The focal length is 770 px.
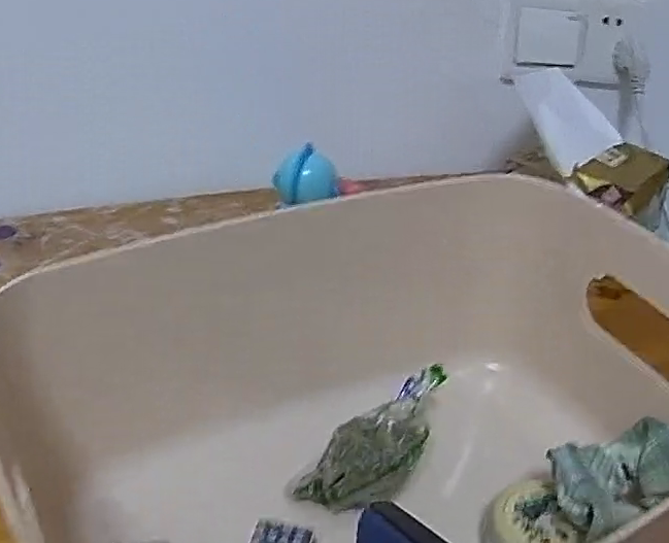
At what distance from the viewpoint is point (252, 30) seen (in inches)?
23.41

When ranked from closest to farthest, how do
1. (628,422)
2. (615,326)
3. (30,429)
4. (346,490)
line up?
(30,429), (346,490), (628,422), (615,326)

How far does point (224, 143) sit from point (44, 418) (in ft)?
1.195

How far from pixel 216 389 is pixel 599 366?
0.200m

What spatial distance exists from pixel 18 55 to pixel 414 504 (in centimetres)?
43.4

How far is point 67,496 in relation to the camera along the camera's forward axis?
1.078 feet

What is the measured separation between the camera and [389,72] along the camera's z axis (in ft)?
2.133

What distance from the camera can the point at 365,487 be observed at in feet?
1.128

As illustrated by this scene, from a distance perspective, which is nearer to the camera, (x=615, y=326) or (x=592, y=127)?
(x=615, y=326)

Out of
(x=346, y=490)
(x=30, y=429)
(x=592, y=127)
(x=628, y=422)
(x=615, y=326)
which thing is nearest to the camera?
(x=30, y=429)

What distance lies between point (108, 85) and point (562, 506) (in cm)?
45.3

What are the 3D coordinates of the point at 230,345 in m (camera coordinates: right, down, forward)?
(-0.049, 0.035, 0.361)

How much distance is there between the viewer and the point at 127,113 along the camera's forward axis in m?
0.593

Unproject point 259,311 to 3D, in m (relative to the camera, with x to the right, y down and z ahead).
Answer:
(-0.035, 0.019, 0.361)

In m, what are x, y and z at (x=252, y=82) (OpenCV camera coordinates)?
(-0.063, -0.154, 0.615)

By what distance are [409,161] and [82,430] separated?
1.454 ft

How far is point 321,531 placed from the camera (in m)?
0.336

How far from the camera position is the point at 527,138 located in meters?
0.729

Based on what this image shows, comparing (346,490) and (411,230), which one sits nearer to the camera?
(346,490)

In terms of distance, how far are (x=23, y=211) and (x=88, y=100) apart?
0.364 feet

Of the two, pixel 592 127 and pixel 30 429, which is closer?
pixel 30 429

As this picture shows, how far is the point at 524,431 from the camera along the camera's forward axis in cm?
40.8

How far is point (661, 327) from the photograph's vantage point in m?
0.516
